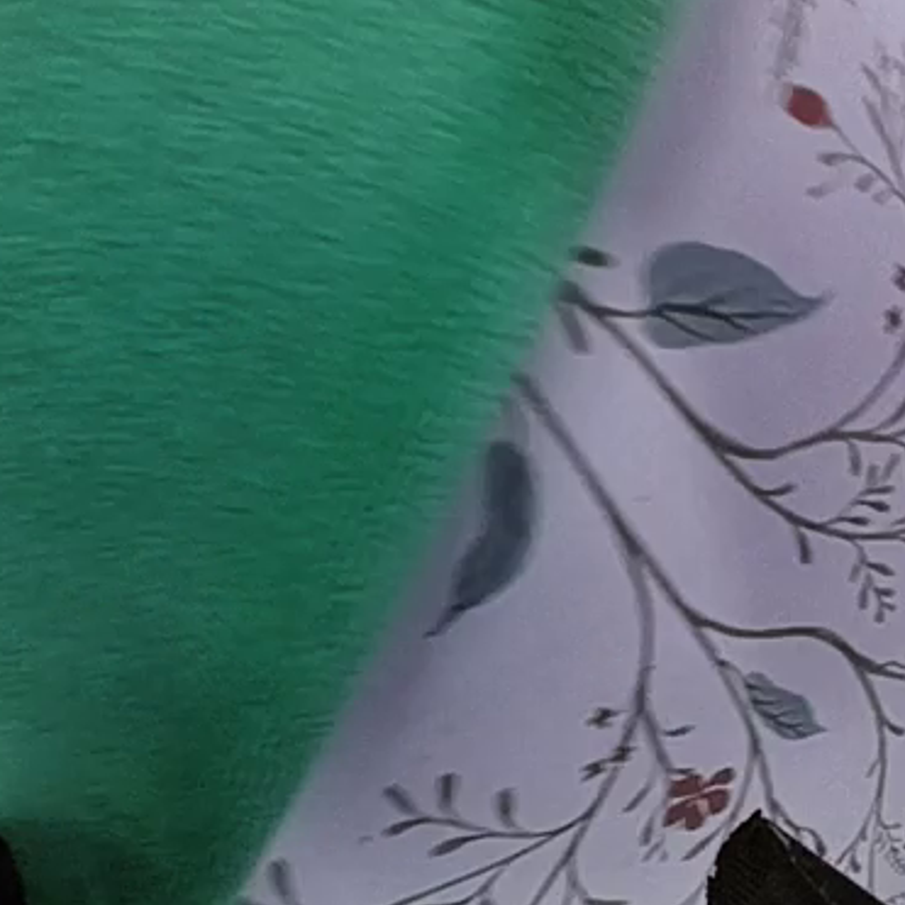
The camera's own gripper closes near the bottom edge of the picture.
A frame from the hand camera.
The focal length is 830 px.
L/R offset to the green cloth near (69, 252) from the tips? Left 0.032m.
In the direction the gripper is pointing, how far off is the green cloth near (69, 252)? 0.021m.
